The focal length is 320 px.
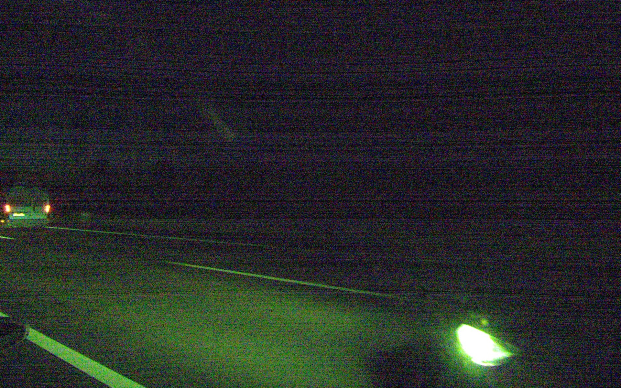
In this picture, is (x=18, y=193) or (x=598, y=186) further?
(x=598, y=186)

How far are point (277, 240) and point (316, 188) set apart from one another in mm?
28853

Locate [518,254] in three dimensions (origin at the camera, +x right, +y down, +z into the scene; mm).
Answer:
(6482, 1634, 9900)

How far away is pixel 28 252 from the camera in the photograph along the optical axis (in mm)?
9951

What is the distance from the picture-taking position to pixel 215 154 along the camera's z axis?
44.7m

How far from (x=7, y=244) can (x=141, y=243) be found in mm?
4743

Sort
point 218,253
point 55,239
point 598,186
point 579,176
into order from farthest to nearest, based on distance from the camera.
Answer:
point 579,176
point 598,186
point 55,239
point 218,253

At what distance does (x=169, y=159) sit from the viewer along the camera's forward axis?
54.5 meters

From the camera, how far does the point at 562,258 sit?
9106mm

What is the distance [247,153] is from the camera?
41.8 m

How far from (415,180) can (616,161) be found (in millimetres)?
26394

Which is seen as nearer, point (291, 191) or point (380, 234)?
point (380, 234)

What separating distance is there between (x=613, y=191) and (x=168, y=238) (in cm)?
2304

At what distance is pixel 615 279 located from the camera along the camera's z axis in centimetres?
666

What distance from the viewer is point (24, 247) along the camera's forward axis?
11099mm

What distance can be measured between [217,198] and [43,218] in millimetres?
24366

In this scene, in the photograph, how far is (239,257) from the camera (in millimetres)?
9089

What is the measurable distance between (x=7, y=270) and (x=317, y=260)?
7257 mm

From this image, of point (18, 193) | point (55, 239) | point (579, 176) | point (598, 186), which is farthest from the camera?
point (579, 176)

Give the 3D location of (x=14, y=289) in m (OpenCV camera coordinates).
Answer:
(-5.22, 1.52, 5.59)

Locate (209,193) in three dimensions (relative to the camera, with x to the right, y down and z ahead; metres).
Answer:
(-13.96, -0.91, 43.50)

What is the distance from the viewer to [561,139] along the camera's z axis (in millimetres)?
20574
